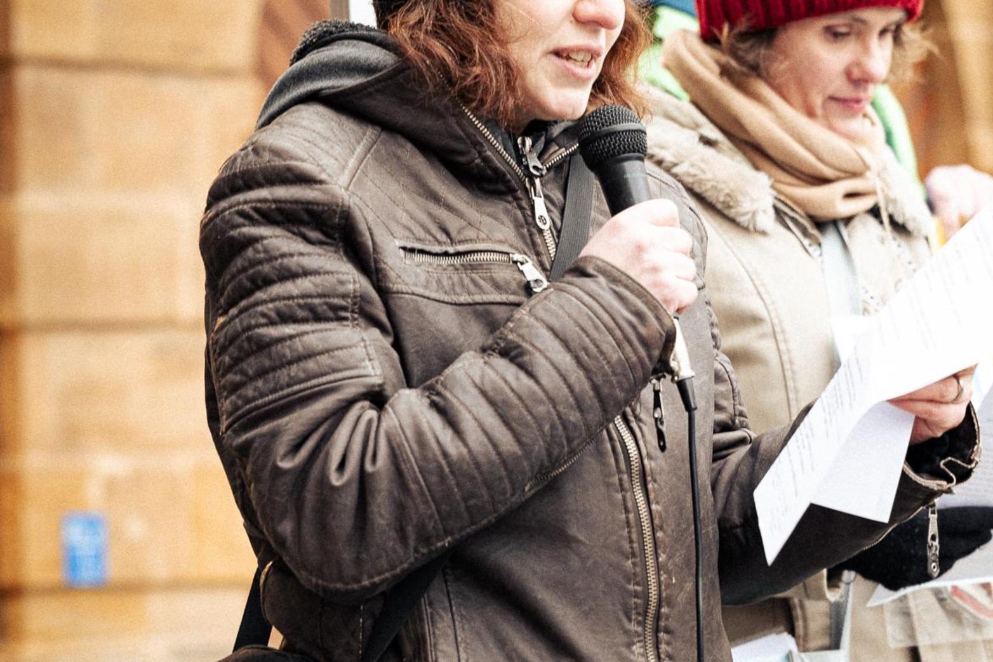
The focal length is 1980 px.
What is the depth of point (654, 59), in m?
3.084
